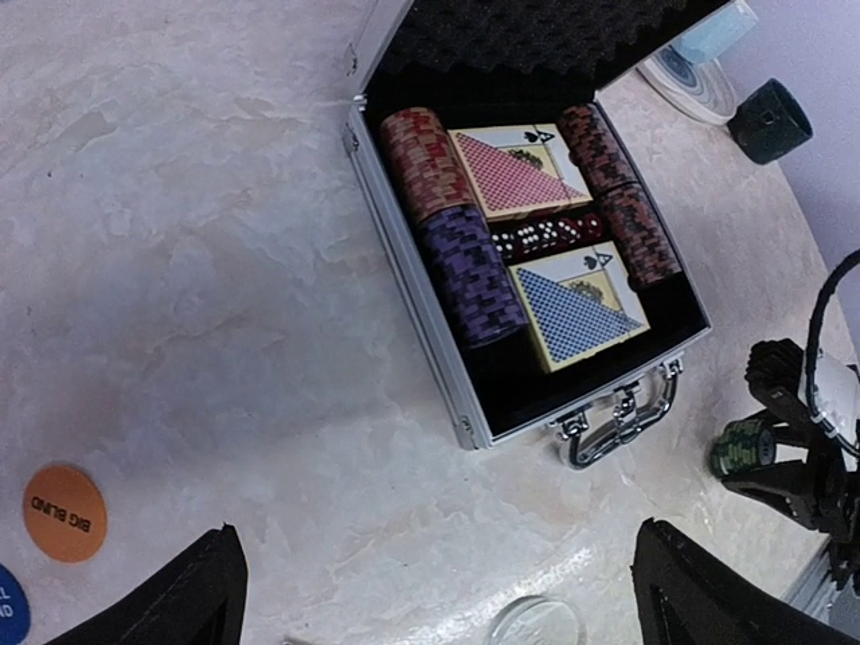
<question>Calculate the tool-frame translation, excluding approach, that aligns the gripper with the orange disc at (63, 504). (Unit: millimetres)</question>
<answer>180mm to the left, 67mm down.</answer>
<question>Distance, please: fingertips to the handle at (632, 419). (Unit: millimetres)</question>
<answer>Approx. 220mm.</answer>
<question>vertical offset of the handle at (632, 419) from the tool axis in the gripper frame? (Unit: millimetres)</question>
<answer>89mm down.</answer>
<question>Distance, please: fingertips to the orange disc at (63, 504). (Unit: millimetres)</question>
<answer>Approx. 199mm.</answer>
